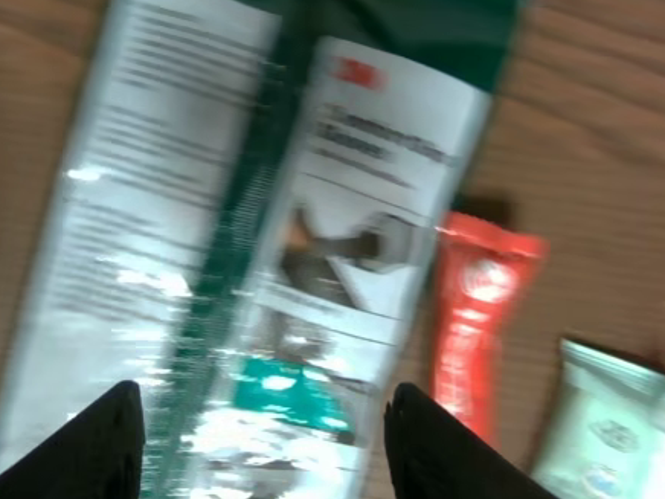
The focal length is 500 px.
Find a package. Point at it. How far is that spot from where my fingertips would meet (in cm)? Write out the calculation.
Where the fingertips would meet: at (256, 410), depth ≈ 9.5 cm
Package: at (285, 104), depth ≈ 17.8 cm
Forward = object depth - fingertip depth = 17.8 - 9.5 = 8.3 cm
Right of the fingertips ≈ 1.0 cm
Down from the fingertips ≈ -8.1 cm
Total distance = √(forward² + right² + down²) = √(8.3² + 1.0² + (-8.1)²) = 11.6 cm
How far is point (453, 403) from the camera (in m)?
0.184
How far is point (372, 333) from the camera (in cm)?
18.7
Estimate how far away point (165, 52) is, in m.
0.175
